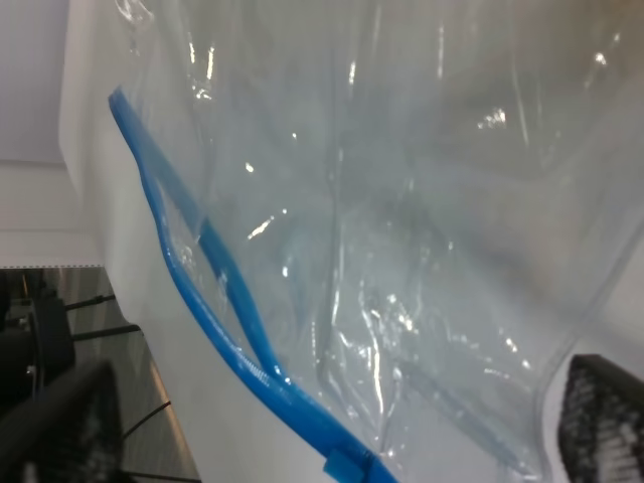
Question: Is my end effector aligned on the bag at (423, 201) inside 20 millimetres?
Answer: No

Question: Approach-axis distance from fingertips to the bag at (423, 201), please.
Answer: 106 millimetres

